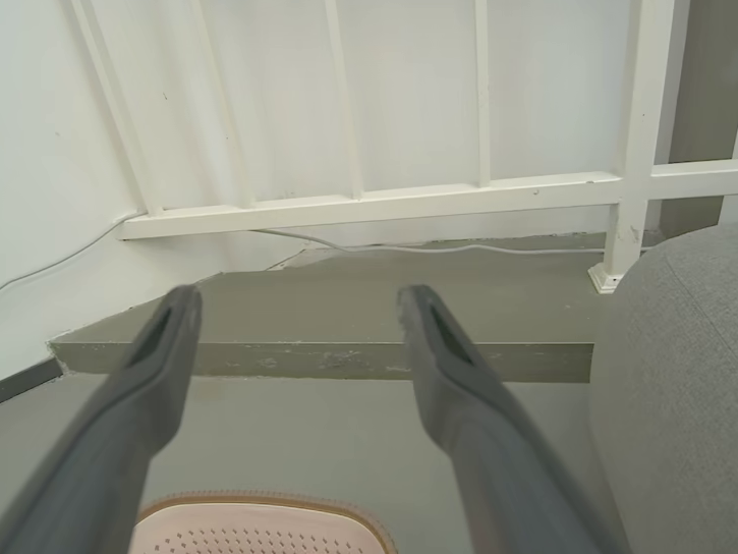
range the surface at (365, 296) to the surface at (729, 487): 24.5 inches
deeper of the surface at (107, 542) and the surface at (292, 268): the surface at (292, 268)
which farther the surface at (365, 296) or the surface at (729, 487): the surface at (365, 296)
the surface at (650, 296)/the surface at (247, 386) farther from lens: the surface at (247, 386)
